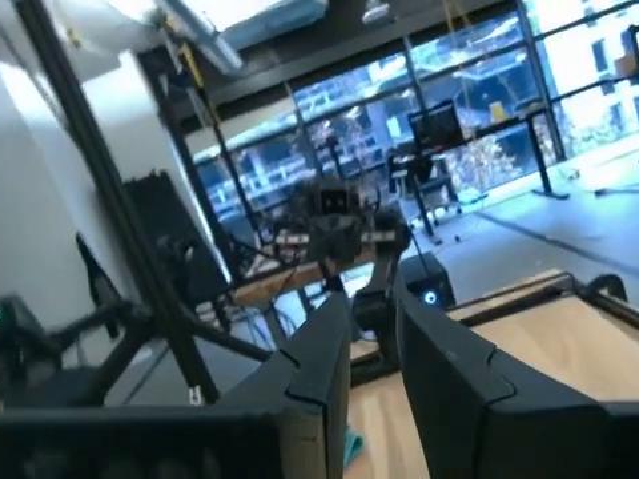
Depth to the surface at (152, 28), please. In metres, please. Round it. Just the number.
4.1
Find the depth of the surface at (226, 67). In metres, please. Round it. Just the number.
4.3
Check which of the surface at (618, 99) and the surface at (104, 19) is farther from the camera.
surface at (618, 99)
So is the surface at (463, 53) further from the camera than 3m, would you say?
Yes.
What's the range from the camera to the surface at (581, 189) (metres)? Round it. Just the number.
4.6
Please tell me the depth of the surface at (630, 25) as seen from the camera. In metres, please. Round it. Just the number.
4.3
